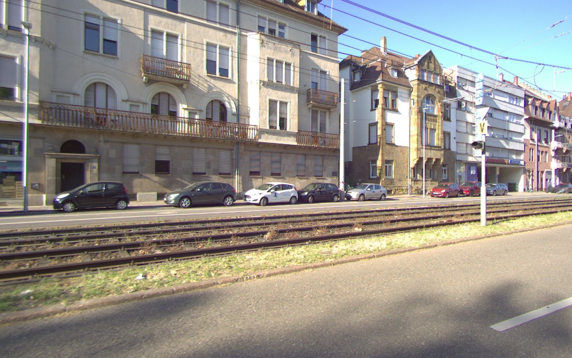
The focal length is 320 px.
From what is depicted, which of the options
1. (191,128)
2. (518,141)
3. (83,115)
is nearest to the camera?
(83,115)

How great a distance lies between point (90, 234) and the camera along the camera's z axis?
26.8ft

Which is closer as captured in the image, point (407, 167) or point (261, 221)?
point (261, 221)

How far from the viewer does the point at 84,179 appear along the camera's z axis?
1998cm

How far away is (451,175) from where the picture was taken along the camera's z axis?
137 ft

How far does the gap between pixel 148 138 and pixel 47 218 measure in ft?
34.2

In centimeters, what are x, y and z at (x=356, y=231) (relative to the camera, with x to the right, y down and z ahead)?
(196, 140, 897)

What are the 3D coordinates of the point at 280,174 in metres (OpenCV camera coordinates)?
(-0.46, -0.37, 27.63)

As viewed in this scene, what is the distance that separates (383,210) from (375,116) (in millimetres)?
22837

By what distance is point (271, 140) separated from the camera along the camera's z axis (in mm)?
26386

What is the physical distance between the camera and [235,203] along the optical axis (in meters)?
20.5

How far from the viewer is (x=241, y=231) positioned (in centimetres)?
876

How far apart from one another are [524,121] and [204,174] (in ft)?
182

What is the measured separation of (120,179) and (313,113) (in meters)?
16.8

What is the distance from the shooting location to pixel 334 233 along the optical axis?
849cm

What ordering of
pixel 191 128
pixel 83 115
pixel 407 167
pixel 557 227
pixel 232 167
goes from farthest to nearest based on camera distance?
1. pixel 407 167
2. pixel 232 167
3. pixel 191 128
4. pixel 83 115
5. pixel 557 227

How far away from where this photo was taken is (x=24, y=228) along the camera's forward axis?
9.30 meters

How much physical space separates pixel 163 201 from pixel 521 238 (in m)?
18.4

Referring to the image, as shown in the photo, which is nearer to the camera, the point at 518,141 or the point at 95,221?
the point at 95,221

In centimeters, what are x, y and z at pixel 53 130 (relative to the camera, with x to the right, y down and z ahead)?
(-1364, -272, 1924)

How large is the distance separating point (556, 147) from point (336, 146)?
178 feet

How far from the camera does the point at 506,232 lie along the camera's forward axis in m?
8.65

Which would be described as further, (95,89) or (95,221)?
(95,89)
